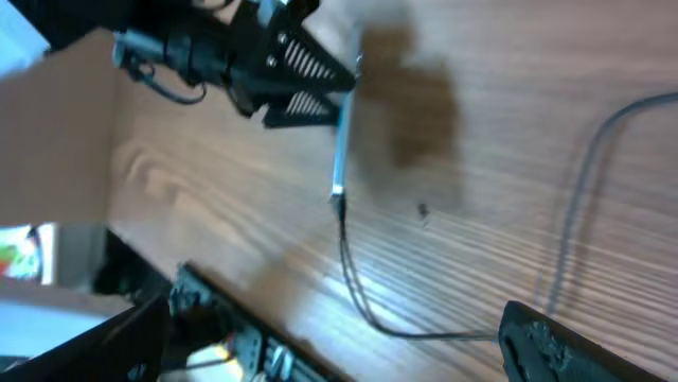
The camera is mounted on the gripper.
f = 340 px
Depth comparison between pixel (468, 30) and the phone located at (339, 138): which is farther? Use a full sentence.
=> When pixel (468, 30) and the phone located at (339, 138) are compared by camera distance, the farther is the phone located at (339, 138).
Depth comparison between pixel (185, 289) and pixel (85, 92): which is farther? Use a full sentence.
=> When pixel (185, 289) and pixel (85, 92) are compared by camera distance, the farther is pixel (85, 92).
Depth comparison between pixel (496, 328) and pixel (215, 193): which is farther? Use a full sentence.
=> When pixel (496, 328) and pixel (215, 193) are compared by camera distance, the farther is pixel (215, 193).
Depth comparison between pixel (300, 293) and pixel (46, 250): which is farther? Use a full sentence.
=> When pixel (300, 293) and pixel (46, 250) are compared by camera distance, the farther is pixel (46, 250).
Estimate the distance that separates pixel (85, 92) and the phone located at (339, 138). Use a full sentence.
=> The Euclidean distance from pixel (85, 92) to the phone located at (339, 138) measures 0.718 m.
